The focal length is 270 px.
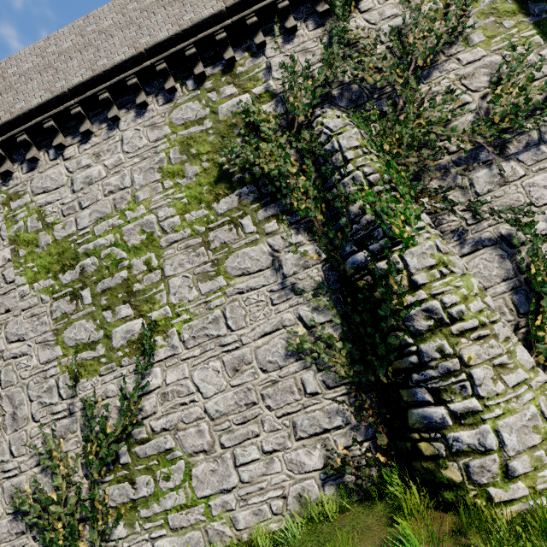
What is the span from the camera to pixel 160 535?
638 cm

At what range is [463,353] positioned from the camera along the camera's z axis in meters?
4.96

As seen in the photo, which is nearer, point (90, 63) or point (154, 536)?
point (154, 536)

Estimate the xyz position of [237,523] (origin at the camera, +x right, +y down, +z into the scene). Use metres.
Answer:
(-0.82, 5.63, 6.16)

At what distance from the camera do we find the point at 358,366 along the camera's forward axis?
6176 mm

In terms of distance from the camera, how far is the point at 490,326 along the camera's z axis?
205 inches

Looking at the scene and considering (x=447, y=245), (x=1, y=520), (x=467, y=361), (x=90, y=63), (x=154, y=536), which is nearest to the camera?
(x=467, y=361)

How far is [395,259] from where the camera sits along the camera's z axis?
18.4 ft

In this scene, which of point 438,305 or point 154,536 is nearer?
point 438,305

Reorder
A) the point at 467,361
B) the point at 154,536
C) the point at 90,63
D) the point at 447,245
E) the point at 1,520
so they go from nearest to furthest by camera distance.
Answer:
the point at 467,361 < the point at 447,245 < the point at 154,536 < the point at 1,520 < the point at 90,63

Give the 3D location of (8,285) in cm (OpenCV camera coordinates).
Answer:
(-796, 35, 823)

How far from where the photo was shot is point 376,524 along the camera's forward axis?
4992 mm

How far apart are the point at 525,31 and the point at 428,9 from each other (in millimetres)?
2504

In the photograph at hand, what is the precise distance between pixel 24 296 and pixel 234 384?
22.5 ft

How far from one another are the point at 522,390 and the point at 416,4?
9.48 meters

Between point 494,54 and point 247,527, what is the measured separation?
511 inches

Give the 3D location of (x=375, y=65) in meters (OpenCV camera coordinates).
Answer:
(2.81, -5.72, 7.52)

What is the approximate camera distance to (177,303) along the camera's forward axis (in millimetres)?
7270

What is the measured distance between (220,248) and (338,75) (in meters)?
5.54

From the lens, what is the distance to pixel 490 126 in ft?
20.7

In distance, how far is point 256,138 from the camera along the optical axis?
7727 mm

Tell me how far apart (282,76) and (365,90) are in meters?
2.29

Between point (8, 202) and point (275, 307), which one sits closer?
point (275, 307)
